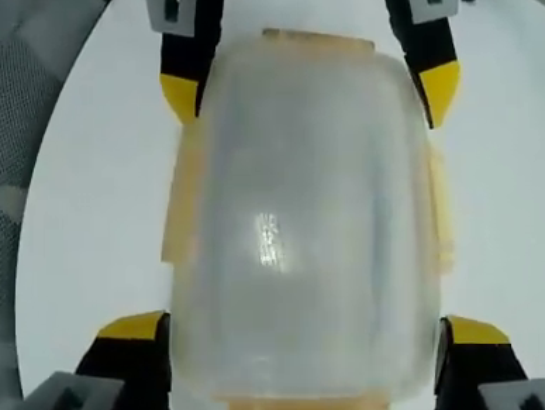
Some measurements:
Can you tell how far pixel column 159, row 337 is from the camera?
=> Looks like 8.9 cm.
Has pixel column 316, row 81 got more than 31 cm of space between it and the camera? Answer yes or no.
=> no
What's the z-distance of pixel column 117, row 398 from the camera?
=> Estimated at 5.4 cm.
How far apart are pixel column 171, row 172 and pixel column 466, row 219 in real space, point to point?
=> That's roughly 21.6 cm.
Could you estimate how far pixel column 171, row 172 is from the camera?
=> Approximately 19.3 cm.
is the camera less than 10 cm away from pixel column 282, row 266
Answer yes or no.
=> no
